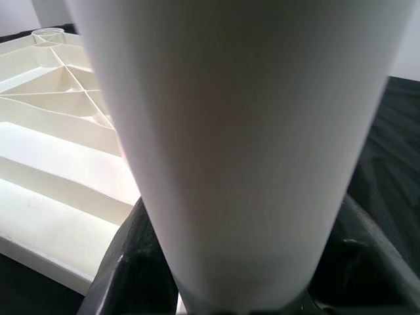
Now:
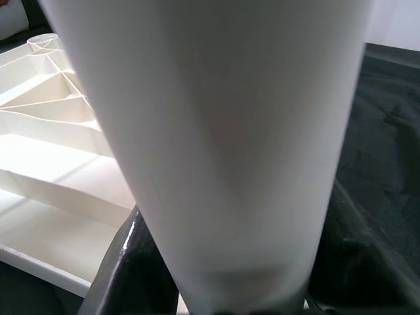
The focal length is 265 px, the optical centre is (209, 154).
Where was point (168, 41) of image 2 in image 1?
out of view
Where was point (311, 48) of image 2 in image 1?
out of view
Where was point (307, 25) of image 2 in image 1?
out of view
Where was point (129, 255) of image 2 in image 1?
on the gripper
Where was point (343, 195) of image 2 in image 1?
on the gripper
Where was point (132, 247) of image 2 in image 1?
on the gripper
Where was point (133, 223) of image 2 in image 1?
on the gripper
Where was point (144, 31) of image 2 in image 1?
out of view
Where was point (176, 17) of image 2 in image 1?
out of view
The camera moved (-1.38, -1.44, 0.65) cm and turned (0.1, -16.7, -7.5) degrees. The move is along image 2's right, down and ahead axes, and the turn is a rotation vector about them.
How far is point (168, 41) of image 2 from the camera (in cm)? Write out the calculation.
Match in image 1: out of view, so can't triangulate
Estimated depth ~ 3.8 cm
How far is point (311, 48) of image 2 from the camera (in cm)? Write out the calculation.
Match in image 1: out of view, so can't triangulate
Estimated depth ~ 4.1 cm
